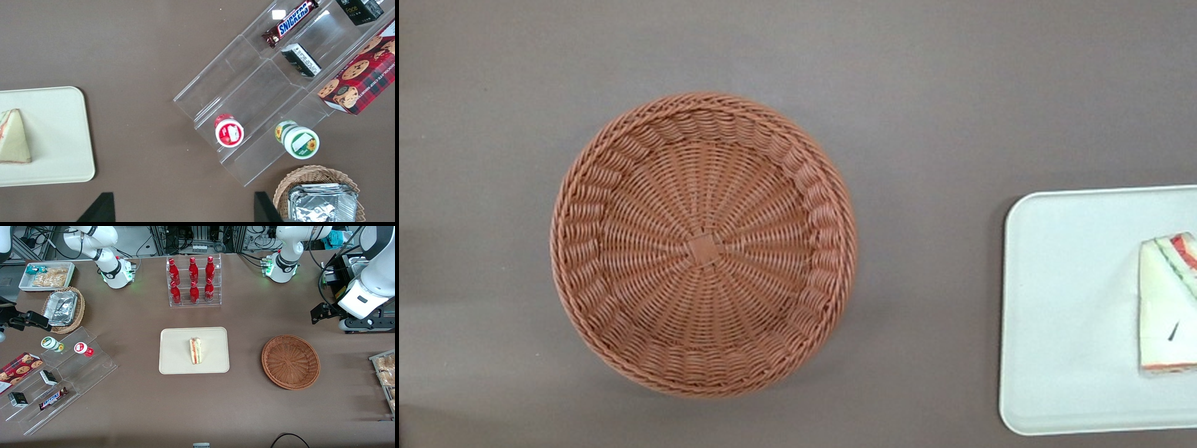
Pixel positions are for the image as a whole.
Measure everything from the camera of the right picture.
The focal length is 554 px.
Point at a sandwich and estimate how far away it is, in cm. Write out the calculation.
Pixel: (1169, 306)
Endpoints: (1167, 237), (1167, 371)
Size in the image = 371 − 237 = 134 px
Physical size ≈ 14.7 cm
Distance from the camera = focal length × physical size ÷ size in the image = 554 × 14.7 ÷ 134 = 60.8 cm
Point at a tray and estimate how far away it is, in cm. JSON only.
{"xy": [1070, 312], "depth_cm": 59.0}
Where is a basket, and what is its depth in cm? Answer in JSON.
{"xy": [702, 245], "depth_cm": 57.1}
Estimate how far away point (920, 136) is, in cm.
56.3
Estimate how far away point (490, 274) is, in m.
0.59
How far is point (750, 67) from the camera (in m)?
0.55
